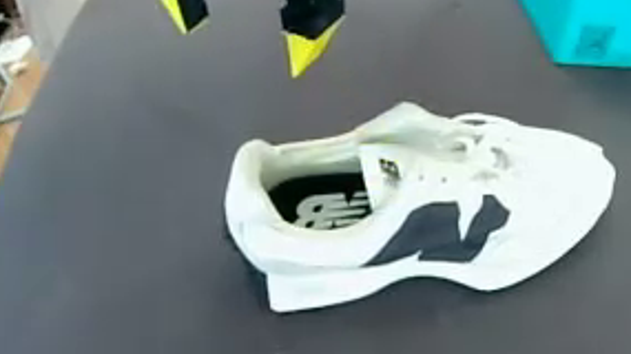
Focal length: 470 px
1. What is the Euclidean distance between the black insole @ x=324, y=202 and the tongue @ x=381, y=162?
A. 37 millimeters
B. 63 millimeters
B.
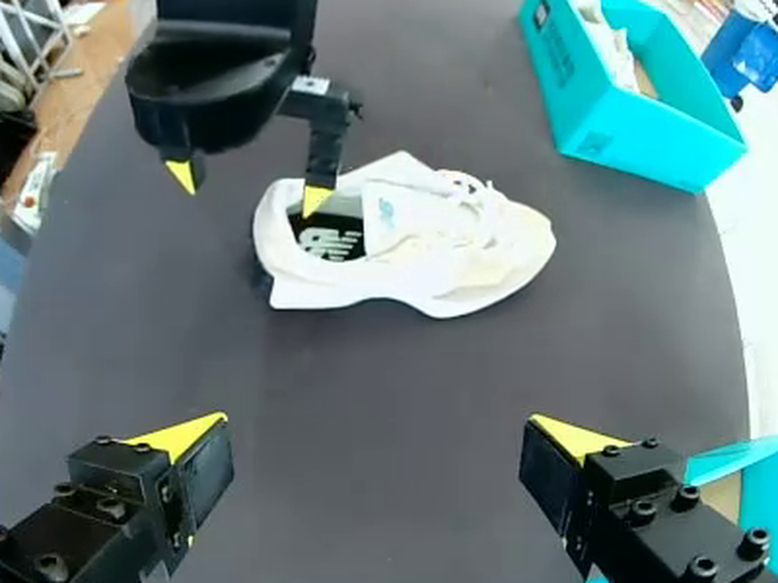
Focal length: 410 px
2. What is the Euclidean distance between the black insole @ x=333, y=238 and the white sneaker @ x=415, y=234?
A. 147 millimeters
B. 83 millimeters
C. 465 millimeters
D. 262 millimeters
B.
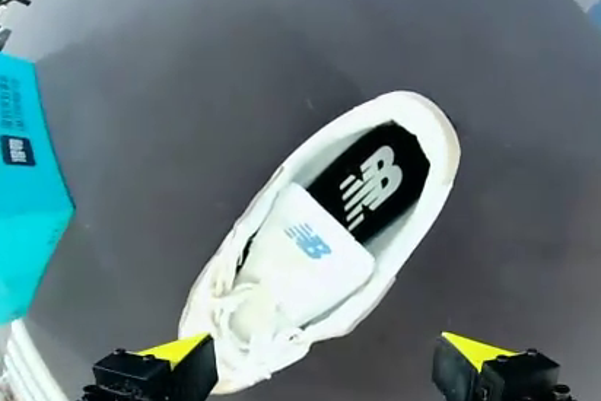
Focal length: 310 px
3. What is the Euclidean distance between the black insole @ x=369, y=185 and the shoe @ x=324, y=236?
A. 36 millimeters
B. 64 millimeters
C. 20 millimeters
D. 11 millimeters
B.
